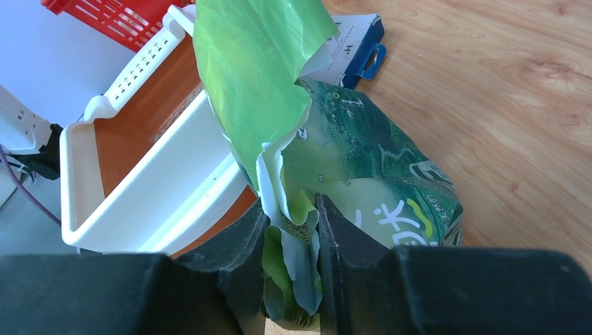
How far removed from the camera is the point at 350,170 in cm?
19.6

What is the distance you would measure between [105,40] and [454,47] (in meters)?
0.821

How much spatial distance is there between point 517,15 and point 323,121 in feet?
0.915

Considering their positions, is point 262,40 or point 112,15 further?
point 112,15

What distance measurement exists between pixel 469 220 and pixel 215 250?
261 mm

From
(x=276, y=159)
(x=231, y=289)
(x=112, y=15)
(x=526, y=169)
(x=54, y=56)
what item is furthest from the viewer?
(x=54, y=56)

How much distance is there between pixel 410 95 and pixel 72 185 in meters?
0.399

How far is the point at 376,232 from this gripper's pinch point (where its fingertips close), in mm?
54

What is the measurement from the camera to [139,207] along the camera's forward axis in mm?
280

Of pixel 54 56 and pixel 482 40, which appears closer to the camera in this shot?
pixel 482 40

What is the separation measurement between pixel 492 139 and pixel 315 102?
0.188 metres

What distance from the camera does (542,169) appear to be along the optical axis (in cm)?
25.5

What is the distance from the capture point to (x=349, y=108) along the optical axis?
0.229 meters

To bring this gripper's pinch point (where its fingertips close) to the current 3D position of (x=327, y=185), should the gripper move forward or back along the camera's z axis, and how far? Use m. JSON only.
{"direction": "forward", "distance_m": 0.027}

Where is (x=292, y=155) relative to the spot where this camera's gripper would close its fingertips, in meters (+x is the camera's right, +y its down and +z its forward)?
(0.005, -0.024, 0.031)

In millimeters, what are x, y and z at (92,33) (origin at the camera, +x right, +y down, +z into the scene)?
(-506, -333, 749)

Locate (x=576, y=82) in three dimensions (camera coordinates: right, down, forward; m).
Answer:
(0.256, -0.076, 0.268)

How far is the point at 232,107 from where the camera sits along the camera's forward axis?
0.531ft

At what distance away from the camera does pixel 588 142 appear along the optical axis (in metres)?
0.246

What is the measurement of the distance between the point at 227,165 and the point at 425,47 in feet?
0.909

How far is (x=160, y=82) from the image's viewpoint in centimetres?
53.9

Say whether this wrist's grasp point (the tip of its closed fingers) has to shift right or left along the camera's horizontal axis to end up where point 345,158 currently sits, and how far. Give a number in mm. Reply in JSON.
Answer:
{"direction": "right", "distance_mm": 41}

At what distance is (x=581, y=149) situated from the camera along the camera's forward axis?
0.809 feet

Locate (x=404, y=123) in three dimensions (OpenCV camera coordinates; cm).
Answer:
(12.6, -4.7, 33.8)

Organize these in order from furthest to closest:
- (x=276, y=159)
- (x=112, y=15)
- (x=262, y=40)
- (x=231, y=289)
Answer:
1. (x=112, y=15)
2. (x=262, y=40)
3. (x=276, y=159)
4. (x=231, y=289)

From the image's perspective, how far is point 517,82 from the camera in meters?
0.293

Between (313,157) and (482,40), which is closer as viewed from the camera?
(313,157)
